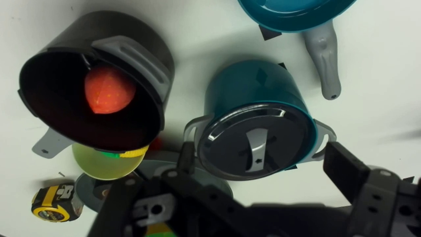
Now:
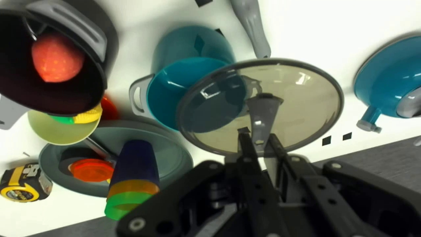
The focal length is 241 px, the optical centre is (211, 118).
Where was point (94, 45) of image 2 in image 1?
[158, 85]
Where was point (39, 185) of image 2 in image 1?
[71, 207]
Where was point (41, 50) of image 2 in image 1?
[96, 82]
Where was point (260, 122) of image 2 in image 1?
hidden
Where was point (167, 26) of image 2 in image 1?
[226, 58]
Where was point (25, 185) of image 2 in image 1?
[57, 206]
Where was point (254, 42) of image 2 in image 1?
[324, 79]
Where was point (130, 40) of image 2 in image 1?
[184, 71]
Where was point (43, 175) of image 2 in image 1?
[76, 197]
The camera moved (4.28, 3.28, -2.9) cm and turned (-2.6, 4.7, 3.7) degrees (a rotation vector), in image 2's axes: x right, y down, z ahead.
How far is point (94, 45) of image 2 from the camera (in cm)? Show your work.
Match in image 1: (158, 85)
Lens distortion: small
Without the rotation = (158, 85) rotated by (2.6, -4.7, -3.7) degrees = (134, 77)
Disparity in x = 134 − 94 = 40 px
Pixels from centre = 134 − 211 = -77 px
Depth = (focal length × move right − pixels from centre × move ahead) / disparity = (241 × 4.28 − (-77) × (-2.9)) / 40 = (1031.48 − 223.3) / 40 = 808.18 / 40 = 20.2 cm
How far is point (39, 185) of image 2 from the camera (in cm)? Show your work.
Match in image 1: (71, 207)
Lens distortion: small
Without the rotation = (71, 207) rotated by (2.6, -4.7, -3.7) degrees = (52, 209)
Disparity in y = 209 − 185 = 24 px
Pixels from centre = 209 − 118 = 91 px
Depth = (focal length × move down − pixels from centre × move ahead) / disparity = (241 × 3.28 − 91 × (-2.9)) / 24 = (790.48 − (-263.9)) / 24 = 1054.38 / 24 = 43.9 cm
